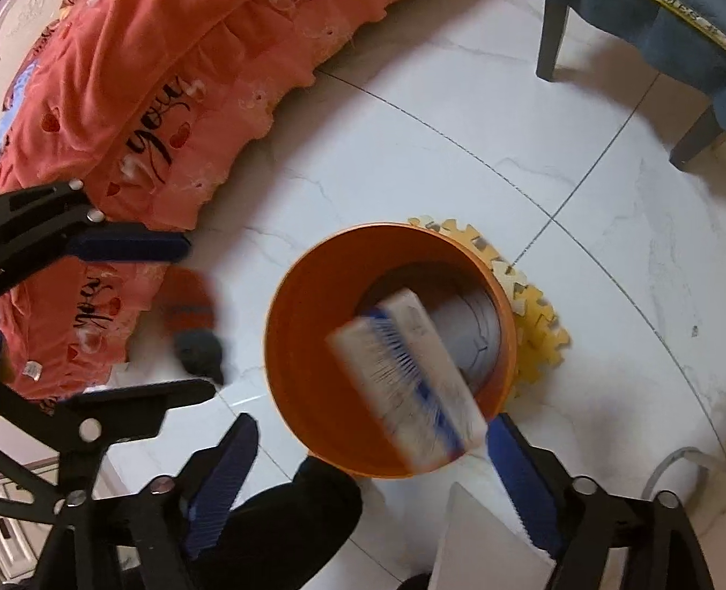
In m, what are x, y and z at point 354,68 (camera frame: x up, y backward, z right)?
(0.556, -0.674, -0.023)

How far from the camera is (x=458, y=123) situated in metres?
0.591

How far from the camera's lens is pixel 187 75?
42.6 centimetres

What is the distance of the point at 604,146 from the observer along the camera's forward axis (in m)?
0.491

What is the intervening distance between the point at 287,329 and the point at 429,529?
53.5 centimetres

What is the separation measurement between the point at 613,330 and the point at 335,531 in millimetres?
595

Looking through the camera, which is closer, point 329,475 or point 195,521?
point 195,521

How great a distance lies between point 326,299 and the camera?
0.394 m

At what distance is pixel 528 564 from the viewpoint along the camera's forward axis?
409mm

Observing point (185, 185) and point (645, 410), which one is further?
point (185, 185)

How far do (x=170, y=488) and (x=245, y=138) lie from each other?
74.1 cm

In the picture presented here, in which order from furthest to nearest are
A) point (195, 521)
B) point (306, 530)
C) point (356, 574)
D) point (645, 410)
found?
point (356, 574), point (645, 410), point (306, 530), point (195, 521)

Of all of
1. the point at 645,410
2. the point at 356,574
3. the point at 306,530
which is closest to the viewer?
the point at 306,530

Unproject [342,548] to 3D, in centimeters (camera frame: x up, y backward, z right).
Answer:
(-57.9, -60.0, -5.1)

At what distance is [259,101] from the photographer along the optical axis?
60.0 cm

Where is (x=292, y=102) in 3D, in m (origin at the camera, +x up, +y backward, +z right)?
(0.487, -0.717, -0.175)

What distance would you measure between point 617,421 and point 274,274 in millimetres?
755

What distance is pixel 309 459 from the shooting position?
1.887 feet

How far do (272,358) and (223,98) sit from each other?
53.7cm

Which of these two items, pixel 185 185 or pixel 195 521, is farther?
pixel 185 185

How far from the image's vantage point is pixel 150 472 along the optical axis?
0.827 m

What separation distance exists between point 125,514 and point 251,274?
2.269 feet

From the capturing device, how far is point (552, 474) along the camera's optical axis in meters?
0.071
